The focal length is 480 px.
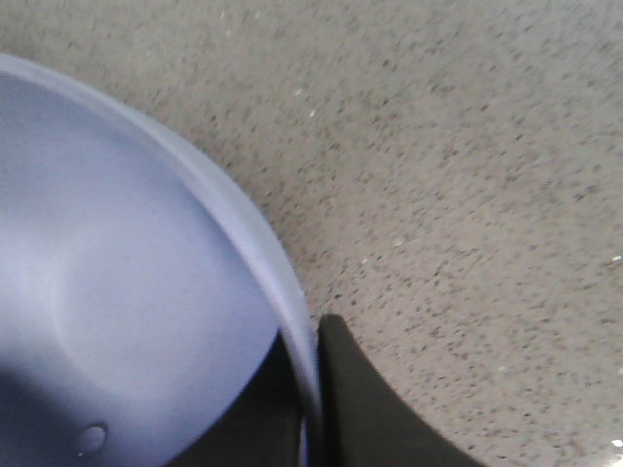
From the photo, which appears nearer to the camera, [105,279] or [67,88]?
[67,88]

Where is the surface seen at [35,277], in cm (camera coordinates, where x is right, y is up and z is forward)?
(-9.4, -1.8, 16.1)

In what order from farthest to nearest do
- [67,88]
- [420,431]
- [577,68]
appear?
[577,68] → [67,88] → [420,431]

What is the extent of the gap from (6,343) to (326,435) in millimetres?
128

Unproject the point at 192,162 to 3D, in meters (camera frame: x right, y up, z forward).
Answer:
(-0.031, 0.015, 0.118)

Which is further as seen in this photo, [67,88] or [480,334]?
[480,334]

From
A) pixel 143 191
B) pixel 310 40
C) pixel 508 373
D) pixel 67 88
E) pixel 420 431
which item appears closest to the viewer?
pixel 420 431

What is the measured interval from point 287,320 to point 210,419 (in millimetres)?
60

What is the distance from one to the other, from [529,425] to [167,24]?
0.307 metres

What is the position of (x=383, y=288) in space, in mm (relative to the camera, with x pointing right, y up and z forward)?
(35, -34, 245)

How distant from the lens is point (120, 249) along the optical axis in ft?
0.502

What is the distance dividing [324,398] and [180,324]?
73 millimetres

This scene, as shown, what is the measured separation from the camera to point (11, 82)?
0.127 meters

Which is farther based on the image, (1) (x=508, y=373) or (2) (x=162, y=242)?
(1) (x=508, y=373)

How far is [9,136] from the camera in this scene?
14.0cm

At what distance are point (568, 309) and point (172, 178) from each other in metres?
0.194

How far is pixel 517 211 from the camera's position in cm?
24.5

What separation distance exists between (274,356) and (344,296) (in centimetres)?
15.7

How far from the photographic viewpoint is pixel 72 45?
31.8 cm

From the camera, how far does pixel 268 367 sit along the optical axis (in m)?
0.089

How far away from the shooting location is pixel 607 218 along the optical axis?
0.237 metres

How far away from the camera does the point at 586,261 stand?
0.234 m

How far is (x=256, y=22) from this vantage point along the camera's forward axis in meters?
0.300
